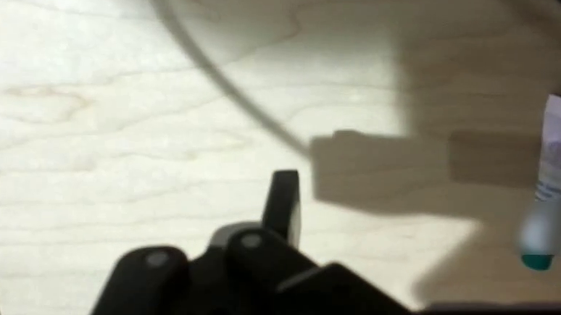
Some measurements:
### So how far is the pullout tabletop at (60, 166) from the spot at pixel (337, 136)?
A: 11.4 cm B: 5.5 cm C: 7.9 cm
A

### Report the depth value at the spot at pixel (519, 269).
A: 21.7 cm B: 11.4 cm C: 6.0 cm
A

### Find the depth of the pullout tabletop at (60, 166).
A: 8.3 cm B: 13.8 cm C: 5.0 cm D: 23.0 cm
D

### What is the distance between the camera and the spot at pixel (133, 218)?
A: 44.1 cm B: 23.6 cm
B

